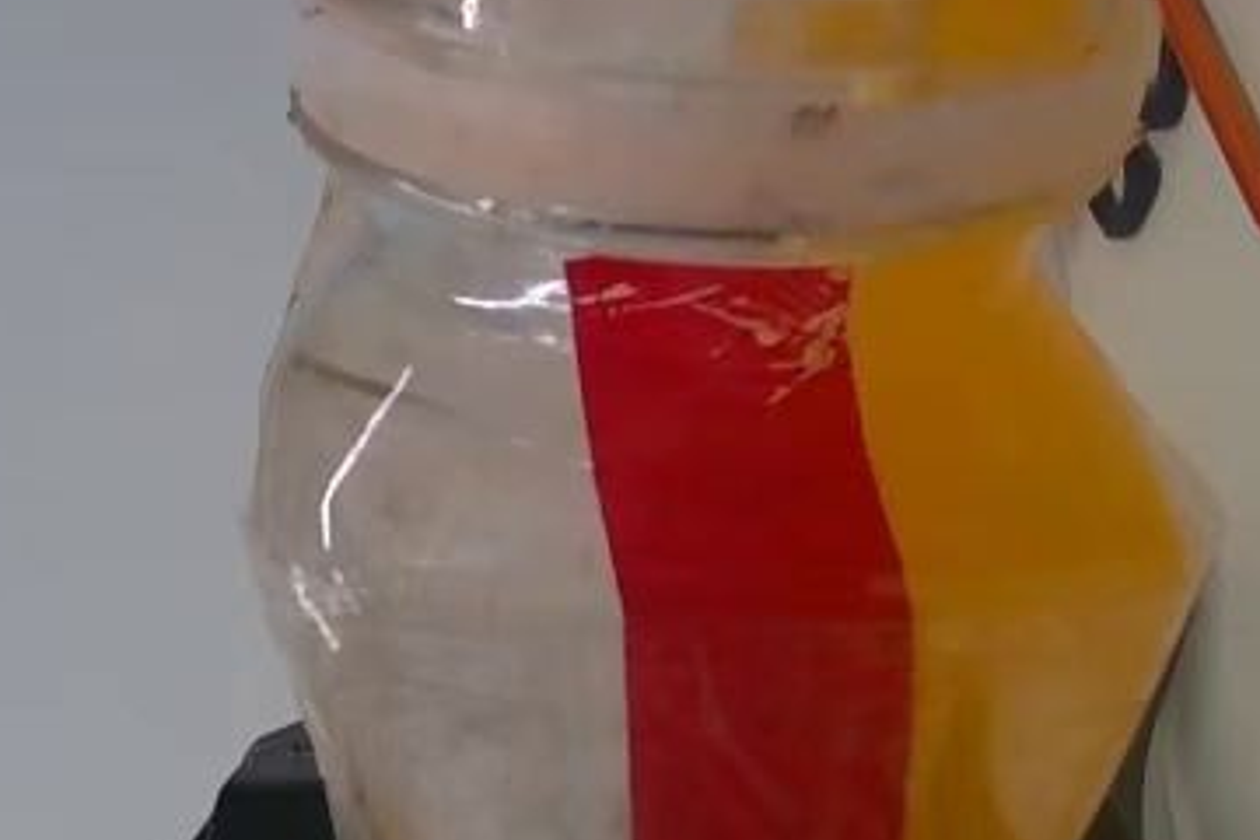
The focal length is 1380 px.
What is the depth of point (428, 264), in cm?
6.2
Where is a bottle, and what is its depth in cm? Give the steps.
Pixel: (726, 327)
Edges: (271, 616), (1181, 616)
Span in pixels = 1181 − 271 = 910 px
True span ≈ 4.0 cm
Distance = focal length × true span / span in pixels = 1380 × 4.0 / 910 = 6.1 cm
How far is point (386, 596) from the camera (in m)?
0.058
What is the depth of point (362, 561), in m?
0.059
